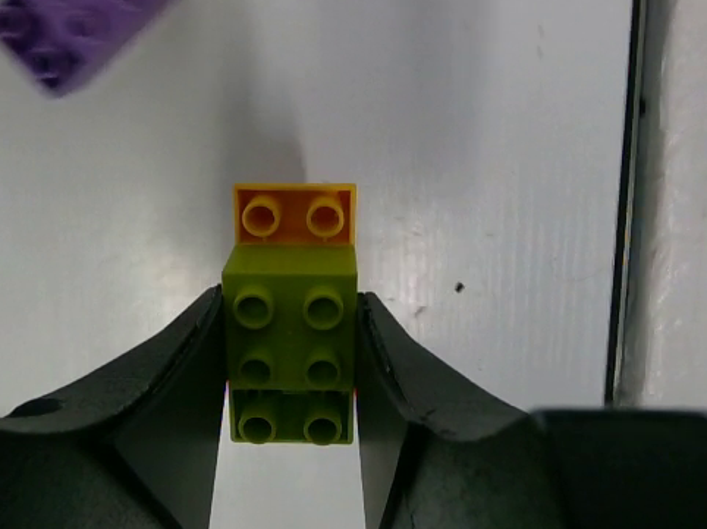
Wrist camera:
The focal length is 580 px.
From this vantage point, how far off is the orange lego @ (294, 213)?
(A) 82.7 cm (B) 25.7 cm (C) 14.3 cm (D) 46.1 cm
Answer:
(C)
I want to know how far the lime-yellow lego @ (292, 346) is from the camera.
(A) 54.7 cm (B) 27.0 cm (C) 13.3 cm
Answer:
(C)
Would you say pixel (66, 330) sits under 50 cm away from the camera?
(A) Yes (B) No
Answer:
(A)
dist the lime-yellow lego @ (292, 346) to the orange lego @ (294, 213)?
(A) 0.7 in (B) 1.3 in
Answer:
(B)
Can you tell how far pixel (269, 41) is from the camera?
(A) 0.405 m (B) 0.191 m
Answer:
(B)
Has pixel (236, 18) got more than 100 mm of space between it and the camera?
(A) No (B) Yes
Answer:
(B)
